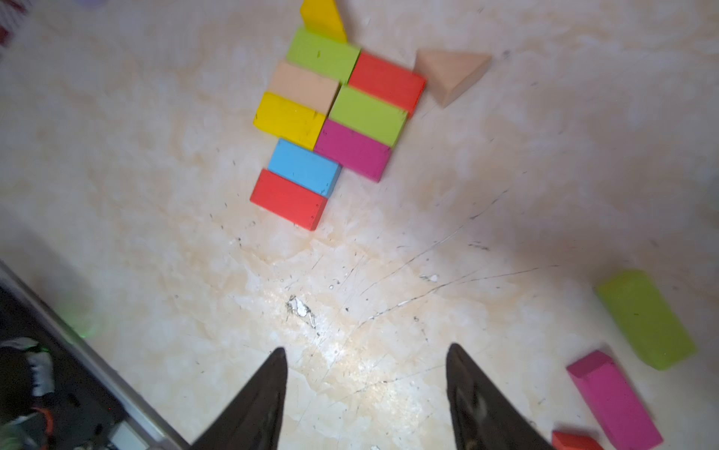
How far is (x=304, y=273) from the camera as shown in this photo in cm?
22.4

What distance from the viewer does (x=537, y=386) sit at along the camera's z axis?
20.0 centimetres

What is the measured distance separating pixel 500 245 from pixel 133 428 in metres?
0.364

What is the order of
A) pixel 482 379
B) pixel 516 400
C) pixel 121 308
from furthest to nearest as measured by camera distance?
pixel 121 308, pixel 516 400, pixel 482 379

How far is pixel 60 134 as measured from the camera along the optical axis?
0.258 m

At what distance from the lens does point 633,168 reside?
0.200 metres

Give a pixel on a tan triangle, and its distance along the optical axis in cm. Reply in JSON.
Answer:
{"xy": [451, 74], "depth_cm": 18.9}

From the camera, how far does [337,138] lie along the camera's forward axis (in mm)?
211

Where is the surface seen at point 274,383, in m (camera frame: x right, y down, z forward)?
(-0.029, 0.050, 0.084)

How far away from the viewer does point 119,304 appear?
0.241 metres

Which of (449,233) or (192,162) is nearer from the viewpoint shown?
(449,233)

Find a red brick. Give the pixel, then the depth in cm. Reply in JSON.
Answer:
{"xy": [287, 198], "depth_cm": 21.3}

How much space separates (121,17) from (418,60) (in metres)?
0.306

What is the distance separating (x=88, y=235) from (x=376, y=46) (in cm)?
32.7

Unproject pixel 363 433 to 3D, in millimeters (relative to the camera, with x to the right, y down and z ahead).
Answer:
(3, 166, 212)

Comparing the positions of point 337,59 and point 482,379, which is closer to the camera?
point 482,379

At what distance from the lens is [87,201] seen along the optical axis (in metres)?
0.251

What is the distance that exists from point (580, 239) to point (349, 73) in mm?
226

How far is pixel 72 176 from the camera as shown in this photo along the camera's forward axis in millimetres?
254
